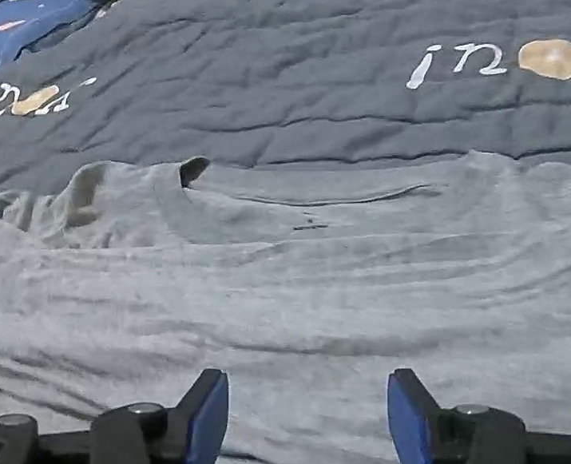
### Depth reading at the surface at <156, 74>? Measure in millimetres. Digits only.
583

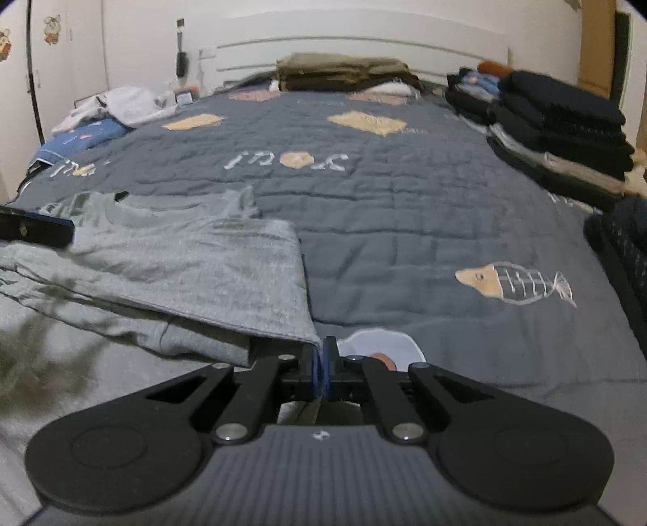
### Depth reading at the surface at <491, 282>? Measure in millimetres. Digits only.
250

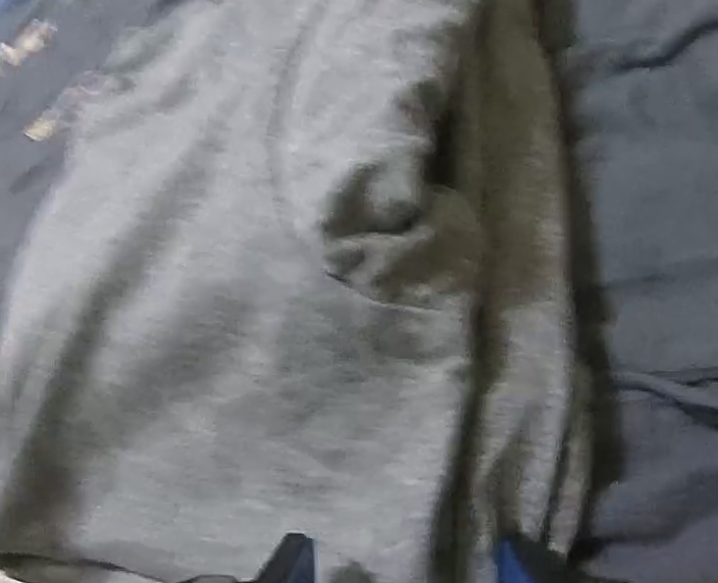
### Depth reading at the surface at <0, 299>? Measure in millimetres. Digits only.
403

